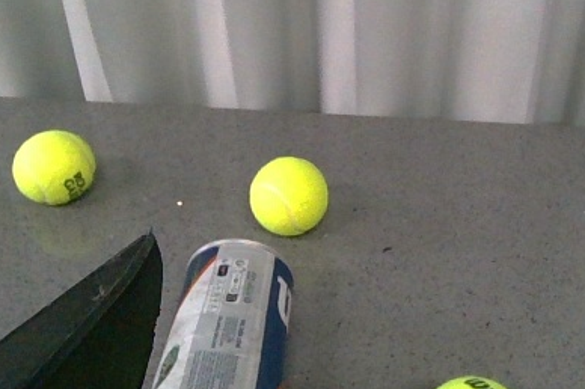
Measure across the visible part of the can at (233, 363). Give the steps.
Real size ≈ 7.4 cm
Edge pixels: (162, 354), (286, 371)
Size in the image = √((286 - 162)² + (371 - 354)²) = 125 px
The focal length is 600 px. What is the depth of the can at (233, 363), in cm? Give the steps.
Depth = focal length × real size / size in the image = 600 × 7.4 / 125 = 35.5 cm
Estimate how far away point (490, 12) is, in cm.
65.7
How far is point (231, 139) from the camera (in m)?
0.678
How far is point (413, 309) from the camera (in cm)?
46.0
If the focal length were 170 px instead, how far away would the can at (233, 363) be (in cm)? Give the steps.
Depth = focal length × real size / size in the image = 170 × 7.4 / 125 = 10.1 cm
